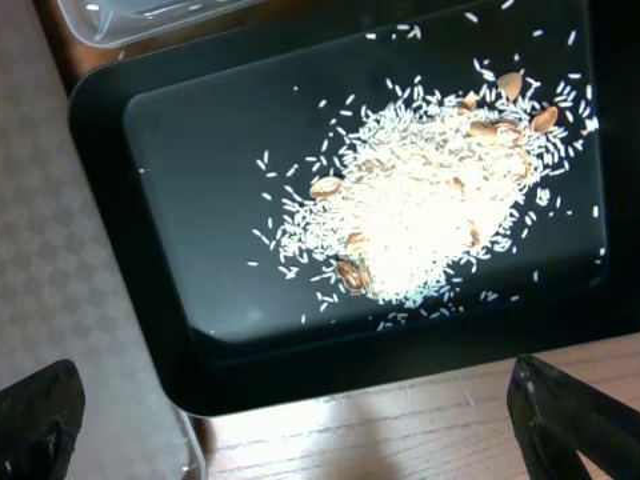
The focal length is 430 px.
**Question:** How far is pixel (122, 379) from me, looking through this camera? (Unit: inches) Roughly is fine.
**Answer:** Its depth is about 11 in.

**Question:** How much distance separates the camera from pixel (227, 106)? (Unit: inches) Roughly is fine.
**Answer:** That's 9 in.

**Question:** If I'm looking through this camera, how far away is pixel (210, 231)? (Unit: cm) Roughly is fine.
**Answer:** Depth: 25 cm.

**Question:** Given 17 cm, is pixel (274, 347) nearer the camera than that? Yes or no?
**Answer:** no

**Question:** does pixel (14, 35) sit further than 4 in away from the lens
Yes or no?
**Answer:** yes

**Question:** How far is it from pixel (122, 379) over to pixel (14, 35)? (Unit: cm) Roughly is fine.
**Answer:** Best guess: 21 cm.

